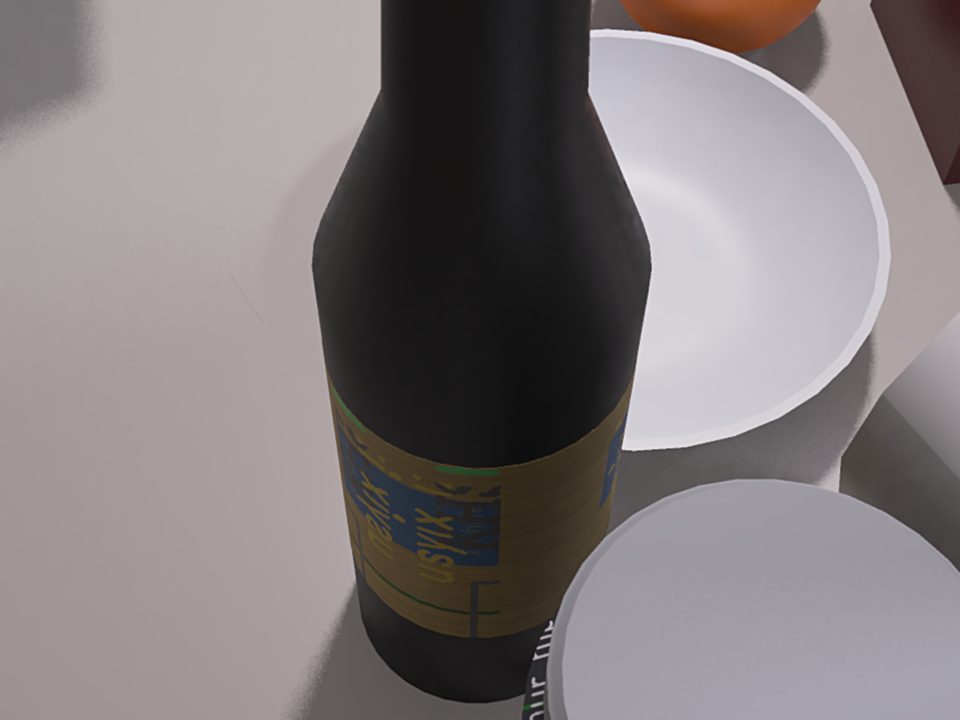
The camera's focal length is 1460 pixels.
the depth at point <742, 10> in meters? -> 0.438
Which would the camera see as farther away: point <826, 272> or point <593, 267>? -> point <826, 272>
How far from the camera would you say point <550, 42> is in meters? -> 0.199
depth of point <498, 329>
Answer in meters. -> 0.233
